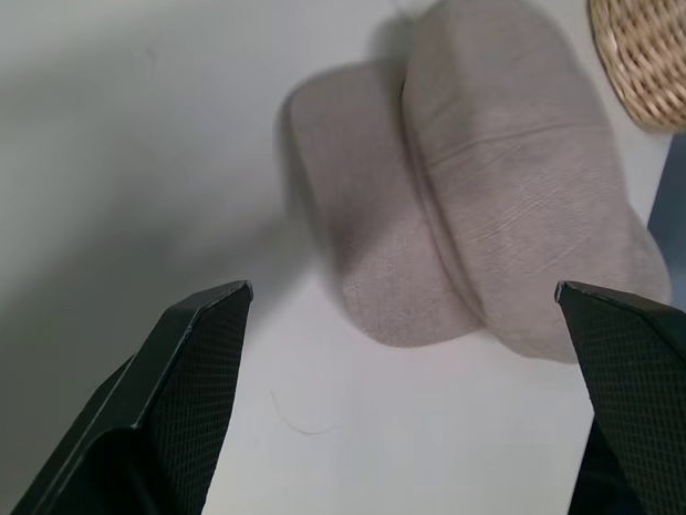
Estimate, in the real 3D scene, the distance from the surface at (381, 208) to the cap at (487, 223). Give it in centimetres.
That's roughly 4.2 cm.
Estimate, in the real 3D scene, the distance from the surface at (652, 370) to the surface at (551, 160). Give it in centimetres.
That's roughly 10.7 cm.
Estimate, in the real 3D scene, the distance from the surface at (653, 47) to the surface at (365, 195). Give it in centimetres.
That's roughly 33.4 cm.
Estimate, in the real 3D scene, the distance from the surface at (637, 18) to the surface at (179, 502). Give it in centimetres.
That's roughly 45.2 cm.
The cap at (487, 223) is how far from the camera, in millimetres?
I'd say 162 mm.
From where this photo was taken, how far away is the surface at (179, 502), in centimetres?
Roughly 6.6 cm.
